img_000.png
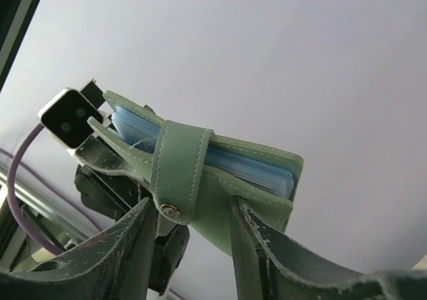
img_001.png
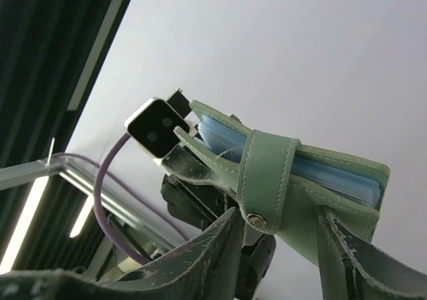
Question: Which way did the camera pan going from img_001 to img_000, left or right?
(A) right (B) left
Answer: A

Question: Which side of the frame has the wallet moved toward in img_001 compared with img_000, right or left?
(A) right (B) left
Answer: A

